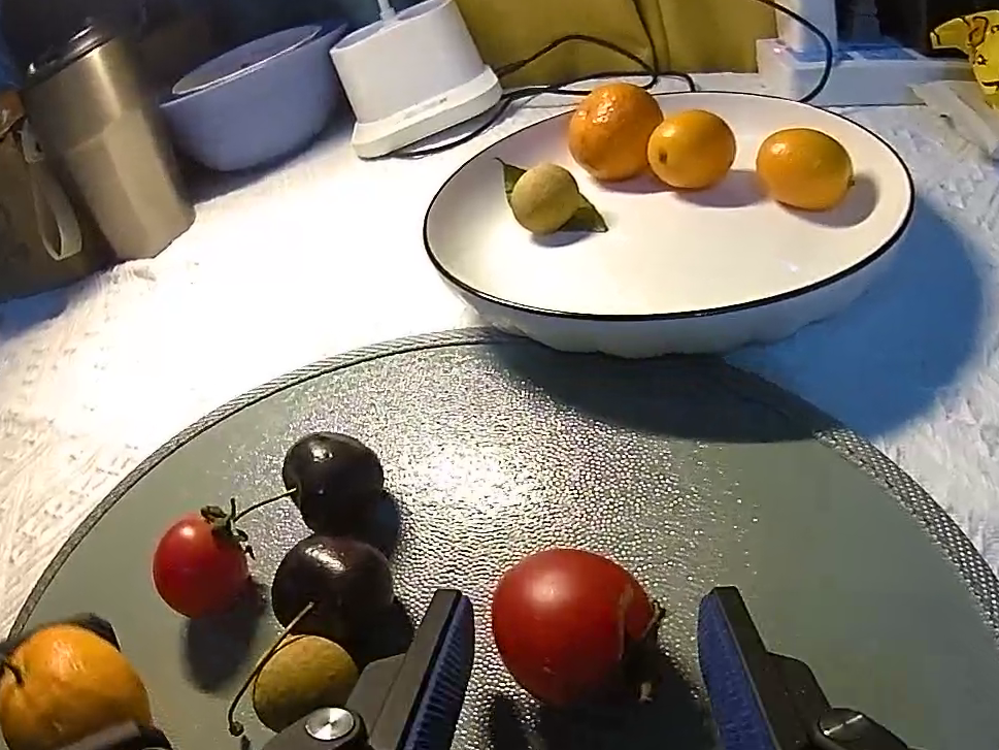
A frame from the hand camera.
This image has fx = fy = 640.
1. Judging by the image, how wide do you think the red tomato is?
3.0cm
